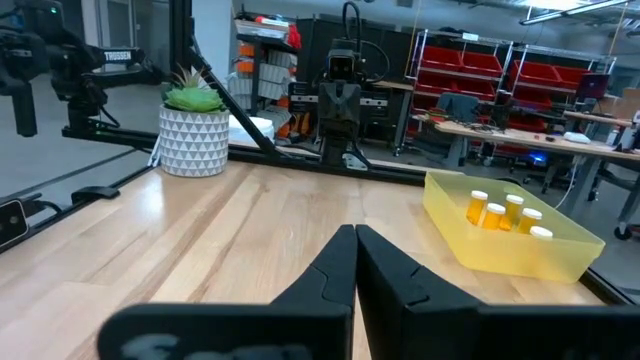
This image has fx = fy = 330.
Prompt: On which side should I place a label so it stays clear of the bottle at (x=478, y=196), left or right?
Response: left

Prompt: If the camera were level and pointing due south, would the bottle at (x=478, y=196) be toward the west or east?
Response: west

